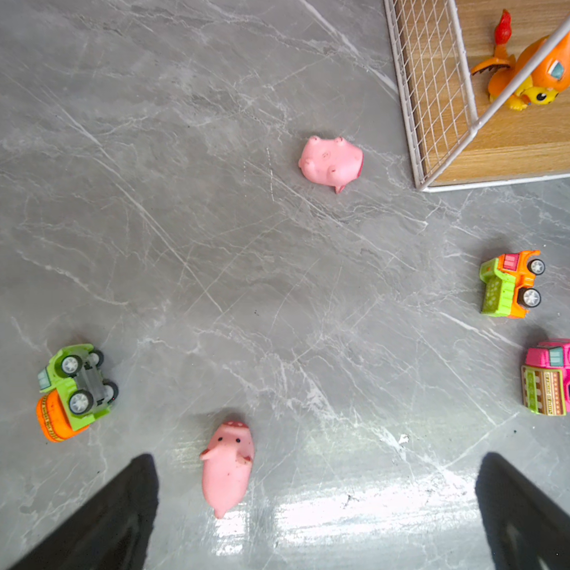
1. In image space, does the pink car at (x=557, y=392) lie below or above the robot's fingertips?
Above
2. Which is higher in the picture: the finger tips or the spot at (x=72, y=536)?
The finger tips
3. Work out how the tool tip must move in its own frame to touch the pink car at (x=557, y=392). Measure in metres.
Right: 0.166 m; down: 0.080 m; forward: 0.112 m
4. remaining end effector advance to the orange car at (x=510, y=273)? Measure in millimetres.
155 mm
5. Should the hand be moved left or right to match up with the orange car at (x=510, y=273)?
Right
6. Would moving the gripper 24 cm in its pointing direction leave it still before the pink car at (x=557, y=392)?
No
